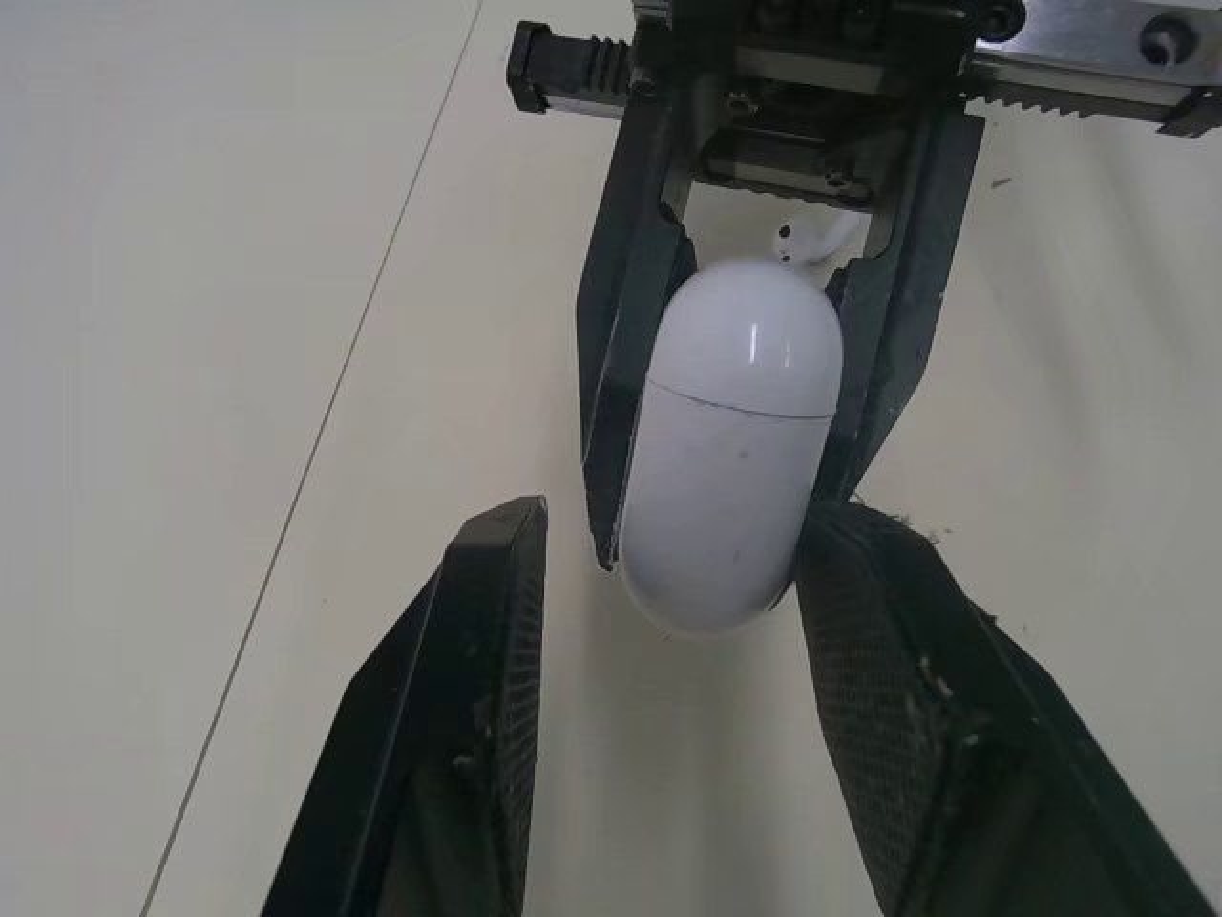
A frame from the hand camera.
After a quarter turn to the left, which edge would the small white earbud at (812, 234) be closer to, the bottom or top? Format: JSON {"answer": "top"}
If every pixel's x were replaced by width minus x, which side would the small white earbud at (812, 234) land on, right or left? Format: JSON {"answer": "left"}
